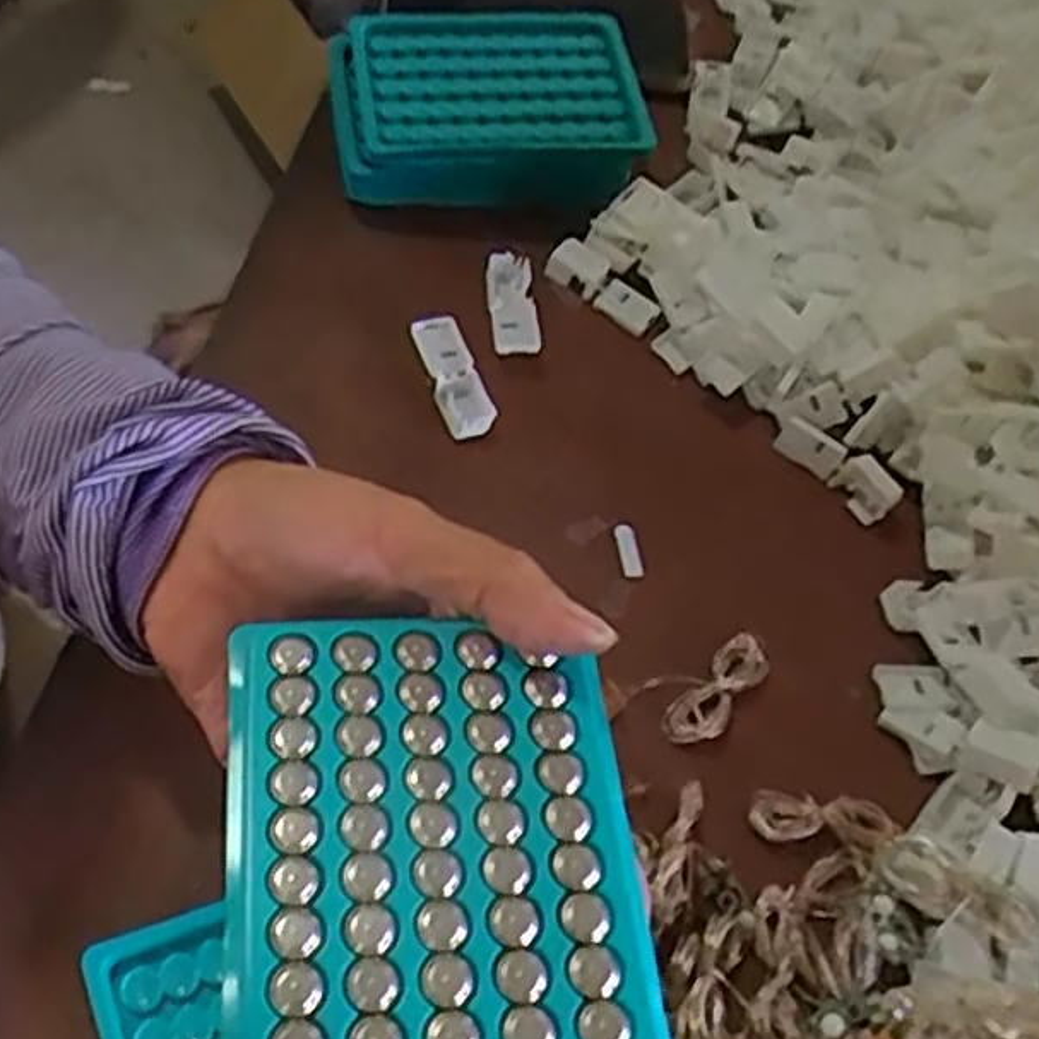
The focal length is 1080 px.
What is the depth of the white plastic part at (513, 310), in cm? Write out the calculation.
Edge pixels: (504, 251), (520, 357)
Actual span ≈ 4.8 cm
Span in pixels = √((520 − 504)² + (357 − 251)²) = 107 px
Depth = focal length × actual span ÷ span in pixels = 1080 × 4.8 ÷ 107 = 48.4 cm
